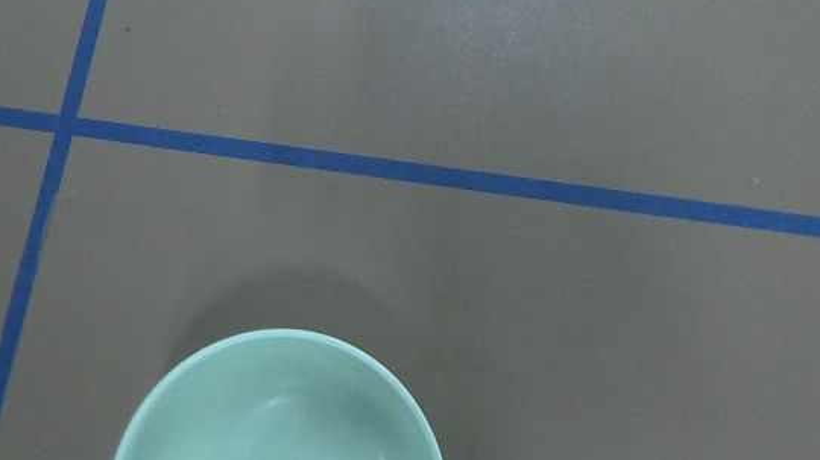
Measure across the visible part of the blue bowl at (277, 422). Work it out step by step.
Actual size ≈ 11.9 cm
Edges: (129, 423), (427, 423)
Apparent size = 427 - 129 = 298 px
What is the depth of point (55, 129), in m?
0.372
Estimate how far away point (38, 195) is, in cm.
36.5
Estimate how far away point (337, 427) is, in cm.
32.7
